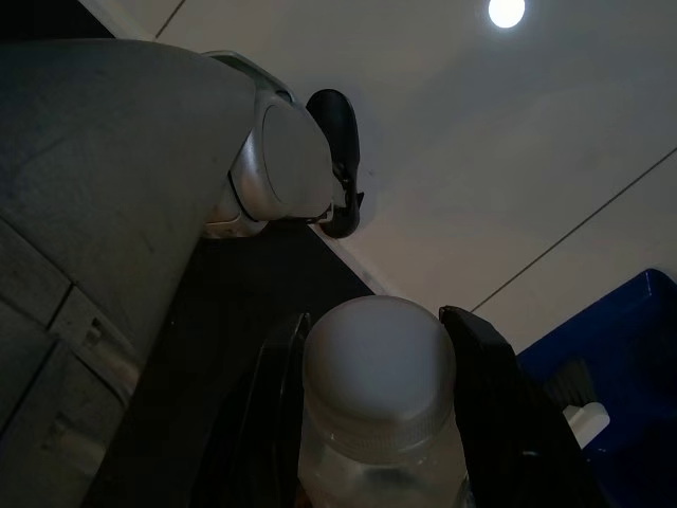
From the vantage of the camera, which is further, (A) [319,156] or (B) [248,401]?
(A) [319,156]

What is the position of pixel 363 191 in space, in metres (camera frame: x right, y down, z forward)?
(0.031, -0.082, 0.605)

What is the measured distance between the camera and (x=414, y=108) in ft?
1.82

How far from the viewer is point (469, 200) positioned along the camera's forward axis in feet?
1.91

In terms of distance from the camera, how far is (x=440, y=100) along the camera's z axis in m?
0.55

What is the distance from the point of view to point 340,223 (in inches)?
23.88

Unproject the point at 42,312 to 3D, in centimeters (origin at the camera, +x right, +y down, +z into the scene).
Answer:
(-6.1, 1.3, 8.7)

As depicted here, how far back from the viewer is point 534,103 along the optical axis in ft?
1.75

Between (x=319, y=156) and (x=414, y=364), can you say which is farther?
(x=319, y=156)

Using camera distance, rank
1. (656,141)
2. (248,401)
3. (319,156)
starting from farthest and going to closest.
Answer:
(656,141), (319,156), (248,401)

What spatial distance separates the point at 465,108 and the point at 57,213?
53.3 centimetres

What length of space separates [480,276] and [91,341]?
57.1cm

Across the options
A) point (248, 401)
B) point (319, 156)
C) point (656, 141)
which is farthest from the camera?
point (656, 141)

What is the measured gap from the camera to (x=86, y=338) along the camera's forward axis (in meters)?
0.10

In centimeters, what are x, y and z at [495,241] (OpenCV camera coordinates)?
(21.3, -1.0, 59.4)

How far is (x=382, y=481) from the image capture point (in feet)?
0.33

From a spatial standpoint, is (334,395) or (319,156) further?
(319,156)

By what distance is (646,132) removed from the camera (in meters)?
0.53

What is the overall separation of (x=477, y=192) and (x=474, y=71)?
0.500 ft

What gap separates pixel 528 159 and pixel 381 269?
0.811 feet

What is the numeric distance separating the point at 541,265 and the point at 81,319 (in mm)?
599

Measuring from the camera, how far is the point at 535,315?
61.1 centimetres

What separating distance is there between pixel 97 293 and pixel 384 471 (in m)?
0.08
